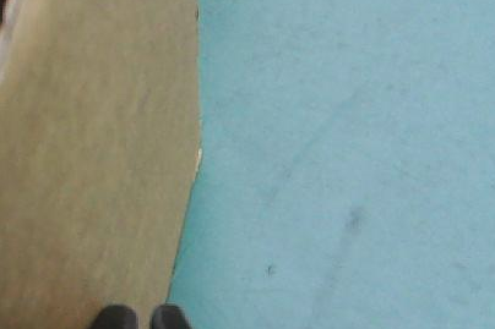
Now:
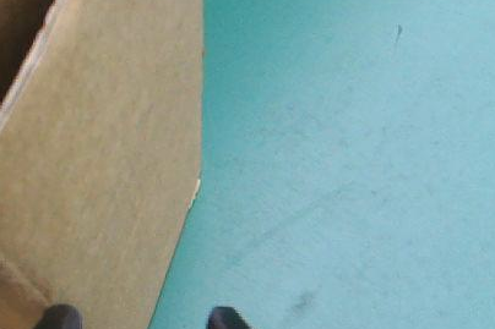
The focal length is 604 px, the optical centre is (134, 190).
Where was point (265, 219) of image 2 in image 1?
[289, 145]
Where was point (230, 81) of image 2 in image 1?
[208, 15]
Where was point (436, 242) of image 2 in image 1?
[467, 118]
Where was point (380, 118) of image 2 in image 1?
[372, 9]
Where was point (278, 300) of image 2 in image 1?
[329, 223]
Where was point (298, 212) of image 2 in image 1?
[320, 128]
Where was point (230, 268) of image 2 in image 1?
[270, 205]
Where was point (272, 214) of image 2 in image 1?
[295, 138]
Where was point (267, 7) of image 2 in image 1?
out of view
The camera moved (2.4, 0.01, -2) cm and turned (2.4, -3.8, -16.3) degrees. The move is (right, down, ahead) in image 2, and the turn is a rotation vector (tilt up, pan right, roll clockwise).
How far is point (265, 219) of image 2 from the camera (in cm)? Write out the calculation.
Same point in image 1: (289, 145)
Lens distortion: small
With the camera's turn undone = (289, 145) rotated by (-2.4, 3.8, 16.3) degrees = (335, 221)
Parallax in x = 335 - 265 = 70 px
Pixels from centre = 335 - 134 = 201 px
Depth = (focal length * move right - pixels from centre * move ahead) / parallax = (604 * 2.4 - 201 * (-2)) / 70 = (1449.6 - (-402)) / 70 = 1851.6 / 70 = 26.5 cm
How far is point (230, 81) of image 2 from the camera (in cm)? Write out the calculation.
Same point in image 1: (208, 15)
Lens distortion: small
With the camera's turn undone = (208, 15) rotated by (-2.4, 3.8, 16.3) degrees = (290, 73)
Parallax in x = 290 - 230 = 60 px
Pixels from centre = 290 - 134 = 156 px
Depth = (focal length * move right - pixels from centre * move ahead) / parallax = (604 * 2.4 - 156 * (-2)) / 60 = (1449.6 - (-312)) / 60 = 1761.6 / 60 = 29.4 cm
